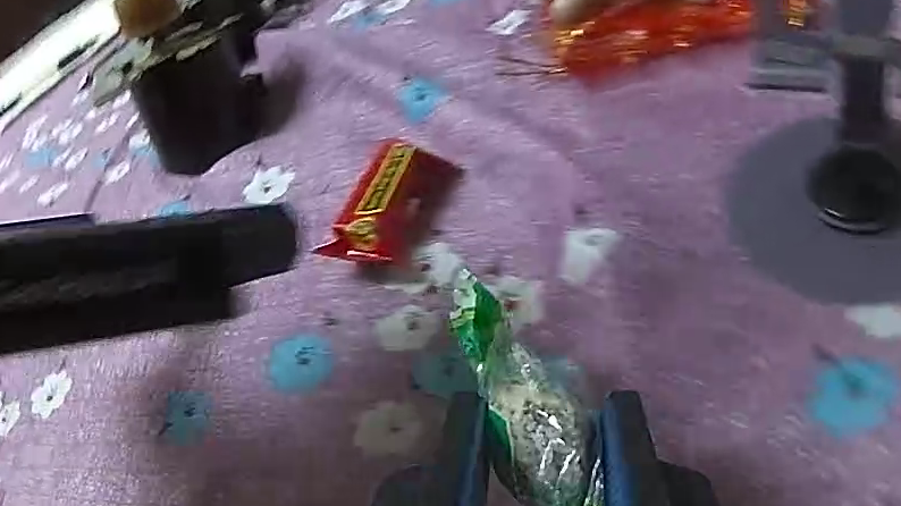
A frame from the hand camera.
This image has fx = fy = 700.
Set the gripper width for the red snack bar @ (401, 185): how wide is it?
About 0.027 m

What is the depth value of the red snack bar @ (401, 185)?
About 0.235 m

